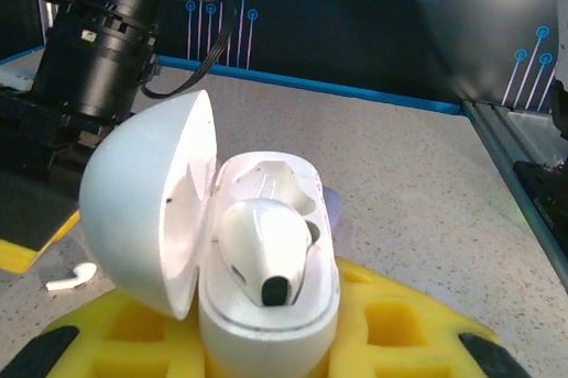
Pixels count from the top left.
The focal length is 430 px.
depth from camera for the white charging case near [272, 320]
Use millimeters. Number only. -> 56
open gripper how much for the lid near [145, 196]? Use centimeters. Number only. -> 2.0
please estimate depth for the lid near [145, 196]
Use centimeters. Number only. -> 6.0
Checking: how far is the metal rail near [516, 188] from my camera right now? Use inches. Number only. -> 18.1
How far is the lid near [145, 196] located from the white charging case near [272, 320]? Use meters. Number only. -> 0.024
